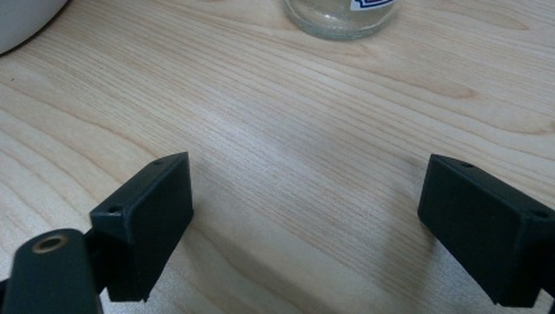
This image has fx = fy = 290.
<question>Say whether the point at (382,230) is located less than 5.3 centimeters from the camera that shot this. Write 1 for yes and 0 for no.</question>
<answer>0</answer>
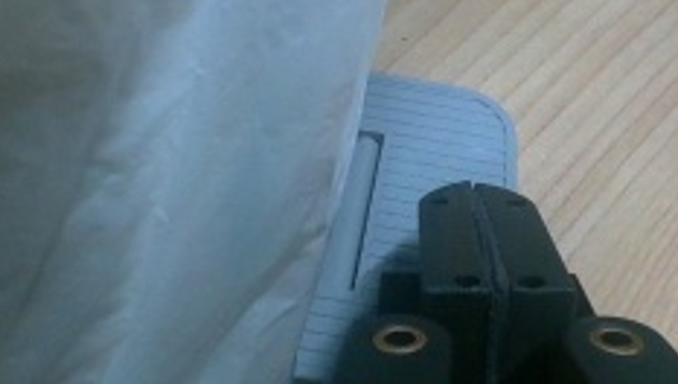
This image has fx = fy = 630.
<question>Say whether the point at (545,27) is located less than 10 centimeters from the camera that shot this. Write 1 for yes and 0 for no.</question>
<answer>0</answer>
